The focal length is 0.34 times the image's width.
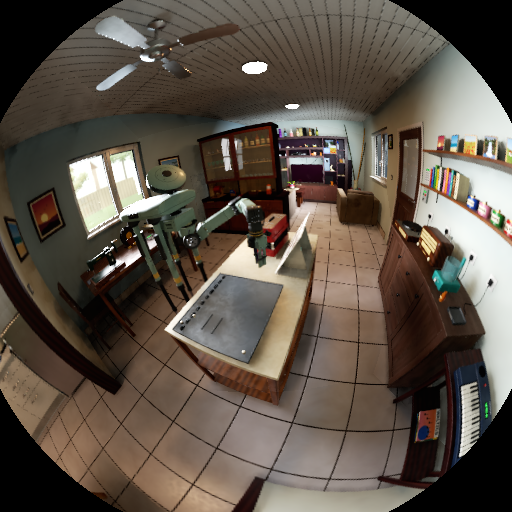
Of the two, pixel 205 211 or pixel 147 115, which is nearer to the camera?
pixel 147 115

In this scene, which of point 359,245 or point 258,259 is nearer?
point 258,259

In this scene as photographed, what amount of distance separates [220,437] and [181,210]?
1633 millimetres

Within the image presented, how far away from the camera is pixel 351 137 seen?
3.937m

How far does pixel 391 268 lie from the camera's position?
142.9 centimetres

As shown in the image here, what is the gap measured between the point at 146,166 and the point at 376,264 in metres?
3.886

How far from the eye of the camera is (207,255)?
2.939 metres

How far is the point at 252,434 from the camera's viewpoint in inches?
29.77

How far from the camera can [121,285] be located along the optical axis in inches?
81.05

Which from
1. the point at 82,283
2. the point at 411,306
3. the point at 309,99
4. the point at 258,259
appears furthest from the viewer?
the point at 309,99

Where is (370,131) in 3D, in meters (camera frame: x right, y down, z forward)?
(2.947, -3.204, 2.964)

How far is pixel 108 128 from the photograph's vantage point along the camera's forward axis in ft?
4.316

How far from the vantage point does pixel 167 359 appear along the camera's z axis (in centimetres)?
132.7

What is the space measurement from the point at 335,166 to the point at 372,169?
4.675 feet

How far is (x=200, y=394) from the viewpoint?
3.435 ft

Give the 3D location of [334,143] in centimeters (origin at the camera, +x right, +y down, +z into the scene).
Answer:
(244.3, -350.1, 423.8)

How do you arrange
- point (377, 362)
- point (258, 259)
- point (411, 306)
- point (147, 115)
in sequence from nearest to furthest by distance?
point (258, 259), point (411, 306), point (377, 362), point (147, 115)

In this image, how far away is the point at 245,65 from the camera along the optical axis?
1081 mm

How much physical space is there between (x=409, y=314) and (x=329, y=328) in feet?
2.562

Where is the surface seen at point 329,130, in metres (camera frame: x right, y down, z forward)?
(2.297, -3.921, 4.101)

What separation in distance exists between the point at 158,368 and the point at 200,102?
3.821m

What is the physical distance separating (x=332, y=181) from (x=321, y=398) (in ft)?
18.277
